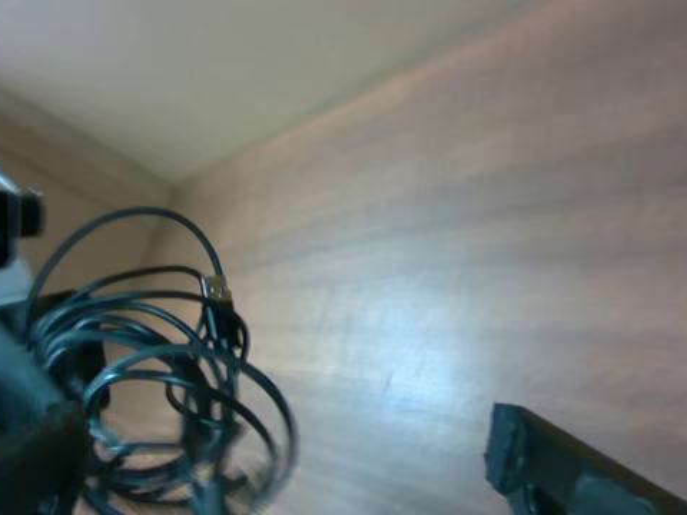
Q1. Is the point at 72,441 in excess of 5 cm from the lens? Write 1 for yes and 0 for no.
A1. 1

Q2. What is the depth value of the point at 378,56? I need it in cm.
A2. 58.7

Q3. which of the point at 57,162 and the point at 667,53 does the camera see from farther away
A3. point at 57,162

